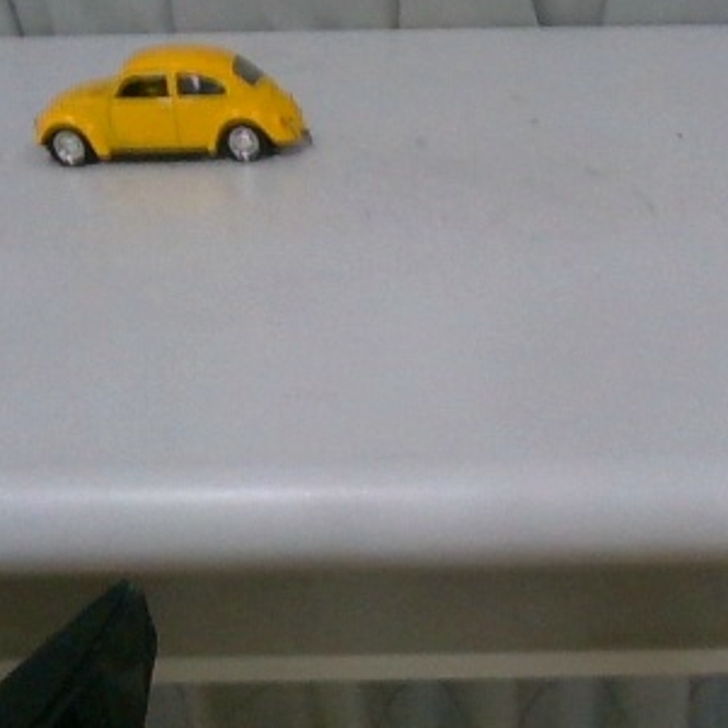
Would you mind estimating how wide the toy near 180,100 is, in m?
My estimate is 0.05 m.

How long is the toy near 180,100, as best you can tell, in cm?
Looks like 12 cm.

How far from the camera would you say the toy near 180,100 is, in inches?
Roughly 18 in from the viewpoint.

